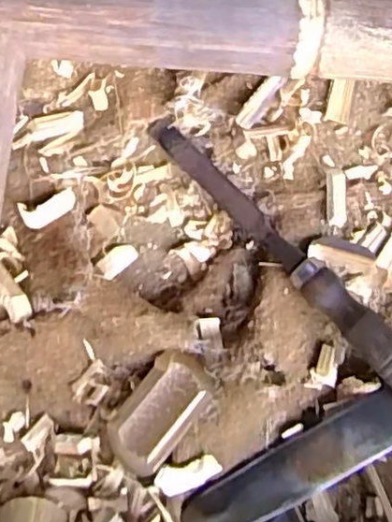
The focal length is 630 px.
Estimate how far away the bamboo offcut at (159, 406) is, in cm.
37.0
